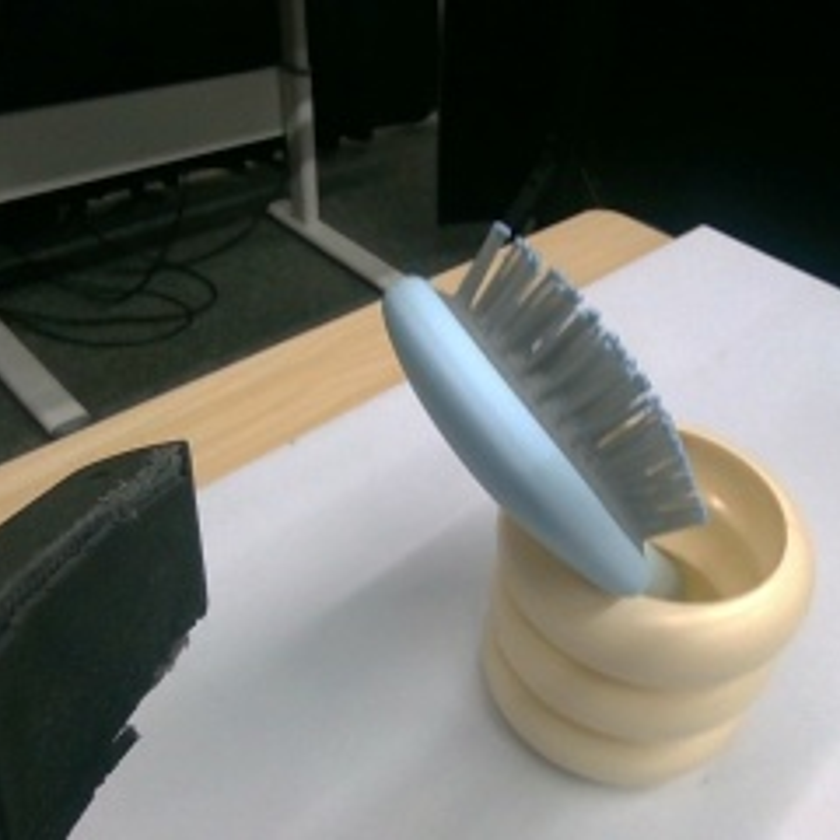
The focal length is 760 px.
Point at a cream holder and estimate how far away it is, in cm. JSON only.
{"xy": [624, 677], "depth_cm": 22.3}
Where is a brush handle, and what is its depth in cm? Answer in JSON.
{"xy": [495, 435], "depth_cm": 13.6}
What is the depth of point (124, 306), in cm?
159.4
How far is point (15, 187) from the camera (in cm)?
139.6
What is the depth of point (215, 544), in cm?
33.2
